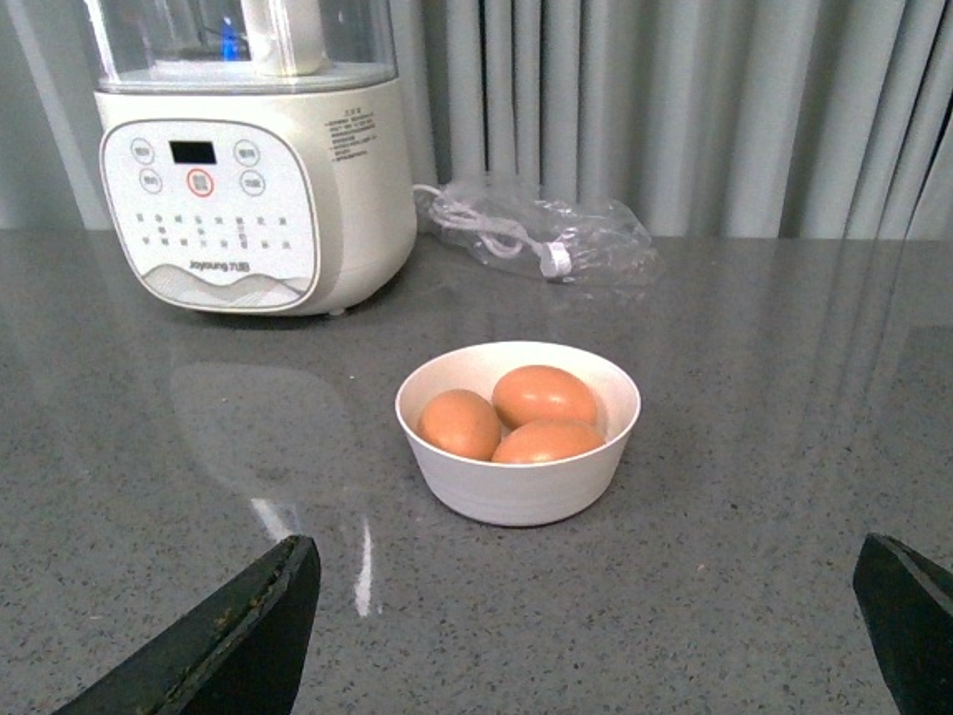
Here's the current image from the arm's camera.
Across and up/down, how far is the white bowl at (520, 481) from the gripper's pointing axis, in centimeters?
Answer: Left 0.9 cm and down 9.9 cm
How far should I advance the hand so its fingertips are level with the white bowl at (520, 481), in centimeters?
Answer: Approx. 15.3 cm
